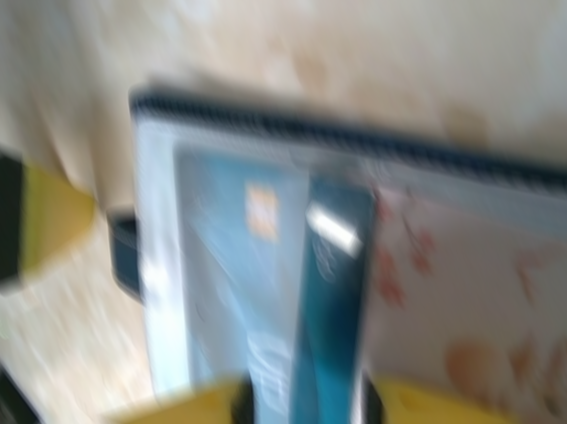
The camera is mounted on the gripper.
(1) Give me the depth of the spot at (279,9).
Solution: 9.9 cm from the camera.
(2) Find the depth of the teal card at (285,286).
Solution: 9.5 cm or so.
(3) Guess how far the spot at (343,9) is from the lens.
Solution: Around 8.9 cm.
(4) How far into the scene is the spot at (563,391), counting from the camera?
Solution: It's about 7.1 cm away.
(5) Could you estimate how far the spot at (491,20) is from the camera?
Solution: Somewhere near 7.3 cm.
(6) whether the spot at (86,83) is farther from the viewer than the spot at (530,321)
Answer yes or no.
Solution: Yes
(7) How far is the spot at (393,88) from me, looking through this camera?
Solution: 8.7 cm or so.
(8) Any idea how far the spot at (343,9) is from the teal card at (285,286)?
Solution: It's about 5.9 cm.
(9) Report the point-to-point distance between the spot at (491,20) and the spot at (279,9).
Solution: It comes to 4.6 cm.
